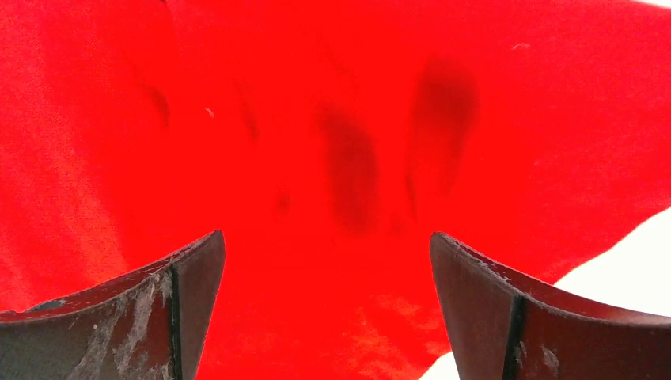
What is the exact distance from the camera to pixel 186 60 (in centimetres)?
15.8

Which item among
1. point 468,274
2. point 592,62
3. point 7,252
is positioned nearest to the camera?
point 468,274

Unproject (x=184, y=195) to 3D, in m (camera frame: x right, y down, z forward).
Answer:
(-0.079, 0.001, 0.179)

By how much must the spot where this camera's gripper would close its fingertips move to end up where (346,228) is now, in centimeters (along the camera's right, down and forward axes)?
(0.9, -0.2, 2.7)

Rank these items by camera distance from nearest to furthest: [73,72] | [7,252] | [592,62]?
[592,62] → [73,72] → [7,252]

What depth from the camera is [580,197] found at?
160 mm

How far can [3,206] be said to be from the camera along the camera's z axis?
19.2cm

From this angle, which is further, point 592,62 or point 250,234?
point 250,234

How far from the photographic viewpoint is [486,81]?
0.149 metres

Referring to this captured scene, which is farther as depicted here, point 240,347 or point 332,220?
point 240,347

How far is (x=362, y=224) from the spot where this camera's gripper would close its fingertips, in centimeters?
3.1

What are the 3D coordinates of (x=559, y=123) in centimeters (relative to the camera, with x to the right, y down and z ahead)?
(10.0, -3.0, 15.1)

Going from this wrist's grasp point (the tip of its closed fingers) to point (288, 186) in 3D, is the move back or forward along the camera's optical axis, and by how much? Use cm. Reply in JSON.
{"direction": "forward", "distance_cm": 2.3}

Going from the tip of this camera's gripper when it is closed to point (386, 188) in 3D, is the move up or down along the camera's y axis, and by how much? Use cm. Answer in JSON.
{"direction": "up", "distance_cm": 2.2}

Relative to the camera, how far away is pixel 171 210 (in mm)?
182

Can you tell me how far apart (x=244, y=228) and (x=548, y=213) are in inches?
6.00

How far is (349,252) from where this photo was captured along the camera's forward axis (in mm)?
179

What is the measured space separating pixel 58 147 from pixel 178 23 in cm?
9.5

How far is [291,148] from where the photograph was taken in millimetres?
166

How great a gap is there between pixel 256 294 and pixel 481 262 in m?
0.130

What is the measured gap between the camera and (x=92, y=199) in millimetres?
185

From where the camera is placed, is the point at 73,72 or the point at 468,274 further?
the point at 73,72

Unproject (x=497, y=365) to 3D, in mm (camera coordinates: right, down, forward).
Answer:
(43, 46, 89)

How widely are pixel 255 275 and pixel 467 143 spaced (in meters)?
0.130

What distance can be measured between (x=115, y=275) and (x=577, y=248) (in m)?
0.251

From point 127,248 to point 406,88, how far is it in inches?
6.81

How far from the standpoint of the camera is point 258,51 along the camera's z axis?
15.4 centimetres
